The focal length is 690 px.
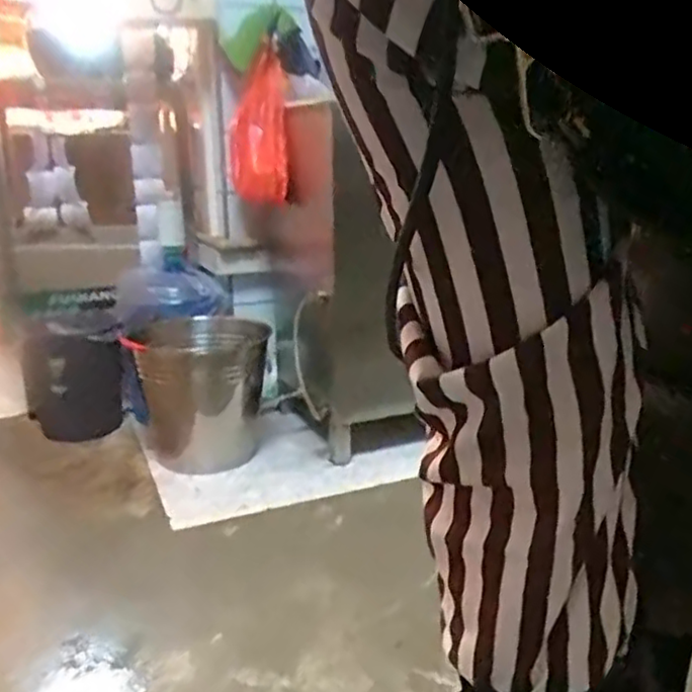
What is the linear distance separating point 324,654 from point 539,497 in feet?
2.665

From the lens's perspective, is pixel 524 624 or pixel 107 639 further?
pixel 107 639

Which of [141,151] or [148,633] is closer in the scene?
[148,633]

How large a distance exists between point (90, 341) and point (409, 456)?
0.839 meters

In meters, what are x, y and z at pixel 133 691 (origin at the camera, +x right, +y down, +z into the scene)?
(-0.285, 0.462, 0.918)

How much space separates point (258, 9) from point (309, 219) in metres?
0.581

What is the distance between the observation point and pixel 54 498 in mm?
1389

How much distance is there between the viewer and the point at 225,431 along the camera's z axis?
1614 mm

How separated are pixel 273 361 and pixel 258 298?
6.71 inches

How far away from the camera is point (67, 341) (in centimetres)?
167.0

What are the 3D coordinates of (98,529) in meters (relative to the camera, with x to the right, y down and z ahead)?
(-0.459, 0.341, 1.274)

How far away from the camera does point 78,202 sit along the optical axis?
6.025ft

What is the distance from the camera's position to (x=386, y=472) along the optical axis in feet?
4.974

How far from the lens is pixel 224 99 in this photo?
1.705m

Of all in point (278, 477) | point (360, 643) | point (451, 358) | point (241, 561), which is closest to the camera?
point (451, 358)

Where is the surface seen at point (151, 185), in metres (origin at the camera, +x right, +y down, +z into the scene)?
(-0.505, -0.416, 1.778)

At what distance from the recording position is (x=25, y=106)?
97.02 inches

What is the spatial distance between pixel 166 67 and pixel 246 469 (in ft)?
3.830

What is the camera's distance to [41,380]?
164.1 centimetres

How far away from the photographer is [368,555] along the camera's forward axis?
3.876 feet

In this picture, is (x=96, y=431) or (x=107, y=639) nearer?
(x=107, y=639)

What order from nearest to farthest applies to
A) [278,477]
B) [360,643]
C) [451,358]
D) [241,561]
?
[451,358] < [360,643] < [241,561] < [278,477]

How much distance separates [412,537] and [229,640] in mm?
367
